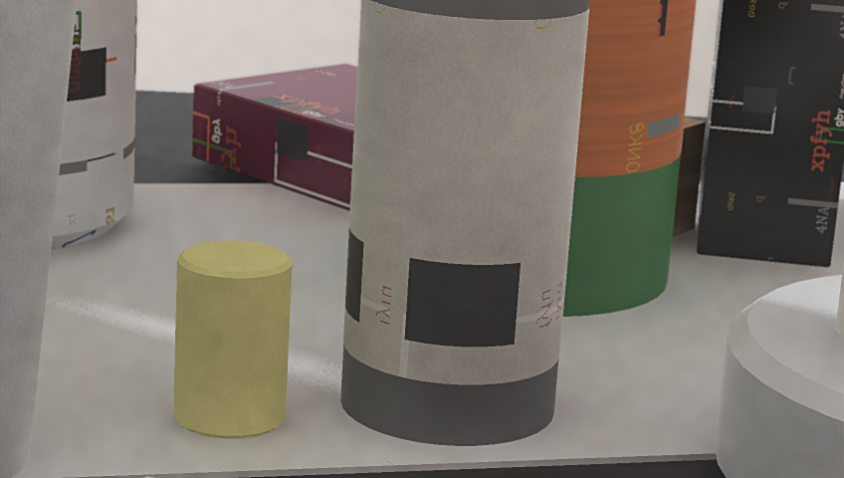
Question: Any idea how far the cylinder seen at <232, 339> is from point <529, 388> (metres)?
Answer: Approx. 0.070 m.

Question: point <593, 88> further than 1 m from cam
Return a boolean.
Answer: False

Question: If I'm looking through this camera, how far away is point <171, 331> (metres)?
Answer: Approx. 0.510 m.

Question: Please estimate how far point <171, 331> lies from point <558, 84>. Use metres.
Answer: Approx. 0.137 m.

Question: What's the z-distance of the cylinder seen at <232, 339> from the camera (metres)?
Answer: Approx. 0.435 m.

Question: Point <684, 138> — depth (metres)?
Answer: Approx. 0.615 m.

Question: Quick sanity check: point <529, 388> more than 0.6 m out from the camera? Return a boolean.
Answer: False

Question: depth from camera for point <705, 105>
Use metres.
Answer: Approx. 3.307 m.

